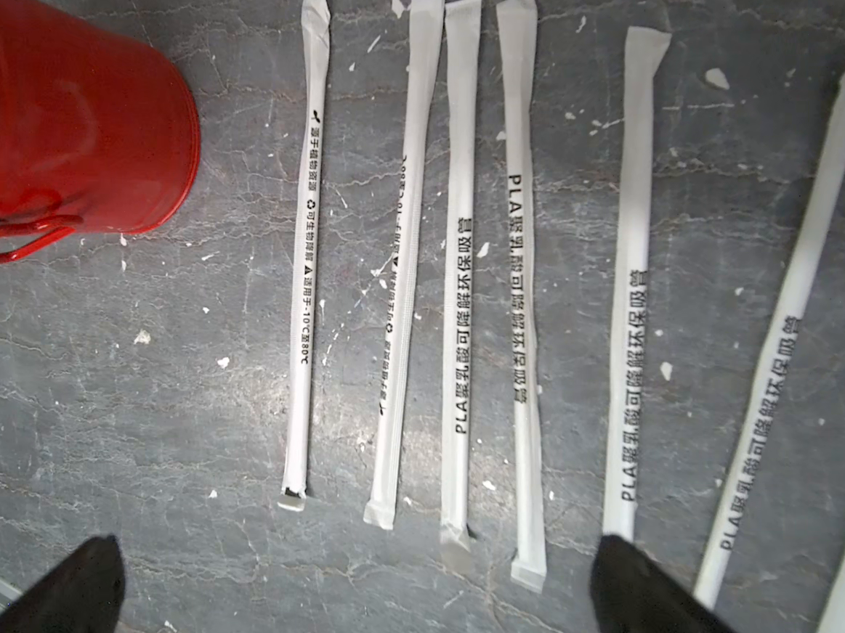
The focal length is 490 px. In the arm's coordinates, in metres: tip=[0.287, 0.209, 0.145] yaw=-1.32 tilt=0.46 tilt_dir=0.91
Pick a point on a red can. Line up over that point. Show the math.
Red can: pixel (57, 109)
Going straight down, the gripper lands at: (450, 372)
Offset right in the image: about -0.129 m
Offset up in the image: about 0.097 m
Image right, in the arm's axes = (cos(yaw), sin(yaw)) = (cos(-1.32), sin(-1.32)) = (0.248, -0.969)
Image up, in the arm's axes = (-sin(yaw), cos(yaw)) = (0.969, 0.248)
Move = offset right * image right + offset up * image up = -0.129 * (0.248, -0.969) + 0.097 * (0.969, 0.248) = (0.062, 0.149) m
New position = tip + move = (0.287, 0.209) + (0.062, 0.149) = (0.349, 0.358) m
Distance to move = sqrt(0.062^2 + 0.149^2) = 0.161 m
Lined up before the move (within 0.02 m)? 0.161 >= 0.02, so no
